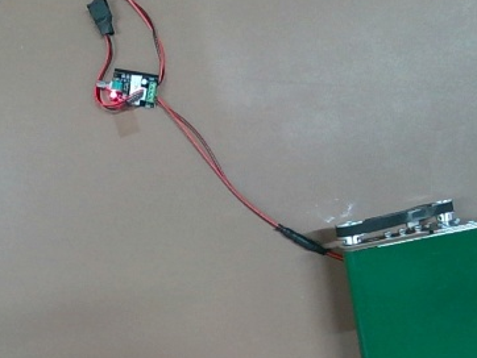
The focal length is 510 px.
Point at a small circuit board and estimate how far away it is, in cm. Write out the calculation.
Location: (135, 84)
Edge pixels: (110, 84), (155, 91)
Size in pixels = √((155 − 110)² + (91 − 84)²) = 46 px
Actual size ≈ 5.0 cm
Distance = focal length × actual size ÷ size in pixels = 510 × 5.0 ÷ 46 = 55.4 cm
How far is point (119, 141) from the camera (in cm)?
56.2
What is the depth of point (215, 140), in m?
0.553
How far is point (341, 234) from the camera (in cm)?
49.1
